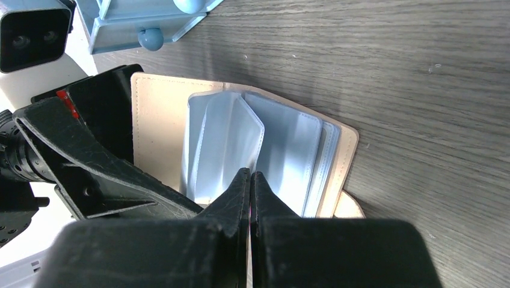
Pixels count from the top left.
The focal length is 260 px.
Prompt: What lateral offset separates the card holder at [157, 120] from the gripper's fingertips? Tell me briefly.
Response: Looks like 6.0 cm left.

Prompt: Need depth of the card holder at [157, 120] from the camera. Tell me briefly.
Response: Around 16.7 cm.

